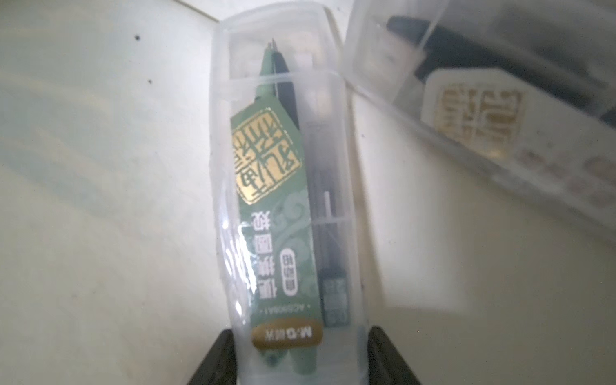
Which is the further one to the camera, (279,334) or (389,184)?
(389,184)

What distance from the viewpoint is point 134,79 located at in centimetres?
9.6

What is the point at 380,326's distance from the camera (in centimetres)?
10.7

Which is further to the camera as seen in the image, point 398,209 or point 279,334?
point 398,209

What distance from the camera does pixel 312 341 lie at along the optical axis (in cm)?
8.6

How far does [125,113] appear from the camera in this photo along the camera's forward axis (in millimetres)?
96

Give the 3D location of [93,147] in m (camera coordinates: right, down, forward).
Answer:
(-0.079, -0.015, 0.096)

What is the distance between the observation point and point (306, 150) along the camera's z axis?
0.307ft

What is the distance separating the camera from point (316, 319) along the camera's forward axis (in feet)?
0.284

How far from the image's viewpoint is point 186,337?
10.5cm

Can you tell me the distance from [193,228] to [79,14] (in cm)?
8.7

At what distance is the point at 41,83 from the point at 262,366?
0.401ft

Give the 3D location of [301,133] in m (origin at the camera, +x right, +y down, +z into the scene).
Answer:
(-0.002, -0.019, 0.094)

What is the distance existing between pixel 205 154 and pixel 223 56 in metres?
0.032

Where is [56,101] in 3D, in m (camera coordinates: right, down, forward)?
(-0.093, -0.031, 0.095)

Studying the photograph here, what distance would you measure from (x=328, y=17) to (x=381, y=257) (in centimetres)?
8.3

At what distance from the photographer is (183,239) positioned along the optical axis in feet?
0.331

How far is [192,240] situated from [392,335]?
8.2 cm

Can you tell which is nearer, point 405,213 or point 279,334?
point 279,334

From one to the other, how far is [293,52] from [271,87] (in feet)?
0.046

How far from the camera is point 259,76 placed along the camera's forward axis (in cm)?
9.1
